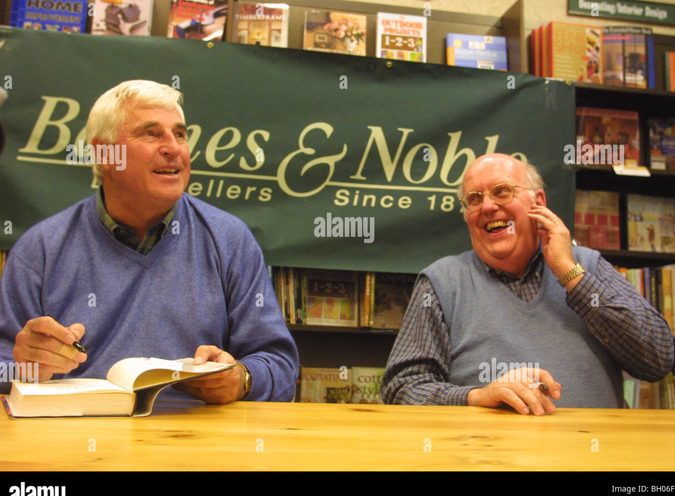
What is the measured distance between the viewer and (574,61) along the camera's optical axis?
2839 mm

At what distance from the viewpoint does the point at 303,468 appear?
61 cm

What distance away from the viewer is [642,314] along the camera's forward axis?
1528 mm

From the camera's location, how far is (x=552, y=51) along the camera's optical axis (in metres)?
2.83

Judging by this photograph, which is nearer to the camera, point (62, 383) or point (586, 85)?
point (62, 383)

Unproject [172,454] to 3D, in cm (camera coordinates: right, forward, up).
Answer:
(-18, 65, -23)

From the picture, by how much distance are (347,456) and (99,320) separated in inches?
34.7

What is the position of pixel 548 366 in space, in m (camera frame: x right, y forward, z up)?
(0.55, 1.53, -0.31)

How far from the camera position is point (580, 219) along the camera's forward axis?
9.46ft

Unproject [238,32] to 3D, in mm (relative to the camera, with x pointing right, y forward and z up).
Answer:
(-445, 2701, 975)

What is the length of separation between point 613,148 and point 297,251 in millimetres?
1644

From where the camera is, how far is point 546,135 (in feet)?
8.87

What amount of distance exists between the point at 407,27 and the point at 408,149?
66 centimetres

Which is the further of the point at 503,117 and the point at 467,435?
the point at 503,117

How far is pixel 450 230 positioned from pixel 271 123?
2.98 feet

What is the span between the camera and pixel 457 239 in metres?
2.64

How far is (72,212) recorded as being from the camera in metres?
1.51

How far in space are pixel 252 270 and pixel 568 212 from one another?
68.7 inches

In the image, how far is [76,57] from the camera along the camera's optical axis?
243 centimetres

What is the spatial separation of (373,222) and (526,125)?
84 centimetres
